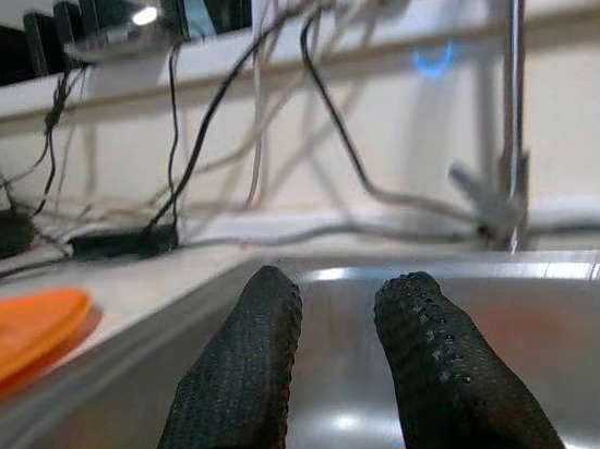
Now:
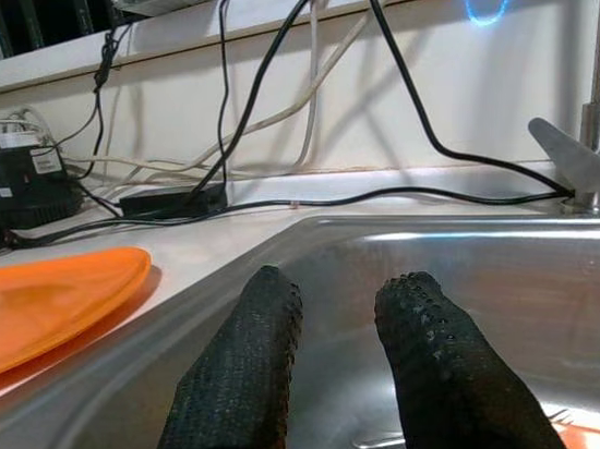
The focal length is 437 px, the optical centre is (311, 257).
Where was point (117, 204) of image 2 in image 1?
[67, 242]
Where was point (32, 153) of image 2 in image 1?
out of view
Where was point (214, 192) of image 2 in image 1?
[165, 230]
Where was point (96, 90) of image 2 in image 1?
[47, 132]
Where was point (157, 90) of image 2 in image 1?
[110, 133]
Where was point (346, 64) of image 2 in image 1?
[290, 113]
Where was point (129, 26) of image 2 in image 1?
[81, 72]
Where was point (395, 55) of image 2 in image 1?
[330, 106]
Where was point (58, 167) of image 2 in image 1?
[6, 206]
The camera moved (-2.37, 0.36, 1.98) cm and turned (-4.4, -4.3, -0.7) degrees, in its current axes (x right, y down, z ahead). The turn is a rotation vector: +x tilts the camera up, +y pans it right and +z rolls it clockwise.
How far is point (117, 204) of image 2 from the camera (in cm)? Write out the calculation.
In image 1: (67, 242)
Lens distortion: small
Without the rotation = (67, 242) rotated by (4.4, 4.3, 0.7) degrees = (108, 207)
Disparity in x = 108 − 117 = -9 px, too small to triangulate
Estimated depth ≈ 62.6 cm
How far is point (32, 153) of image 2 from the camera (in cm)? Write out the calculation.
In image 1: out of view, so can't triangulate
Estimated depth ≈ 62.7 cm
